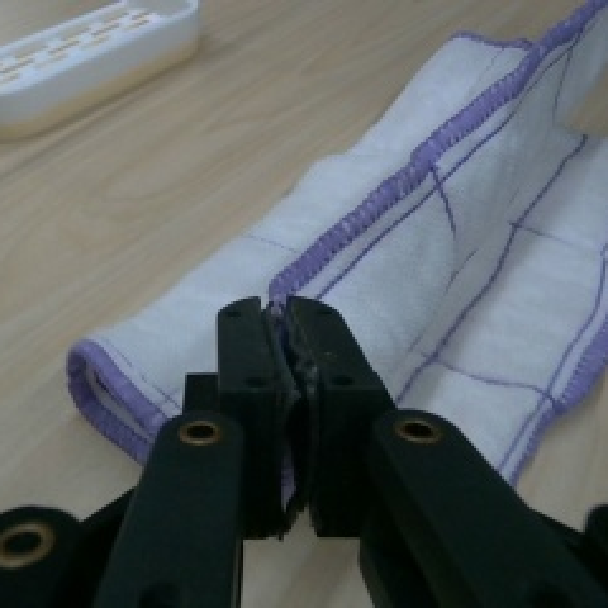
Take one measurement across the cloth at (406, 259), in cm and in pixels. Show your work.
Real span ≈ 13.4 cm
Opposite edges: (324, 158), (543, 428)
Span in the image = √((543 - 324)² + (428 - 158)²) = 348 px
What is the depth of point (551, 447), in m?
0.170
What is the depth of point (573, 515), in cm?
15.5
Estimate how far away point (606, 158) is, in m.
0.262
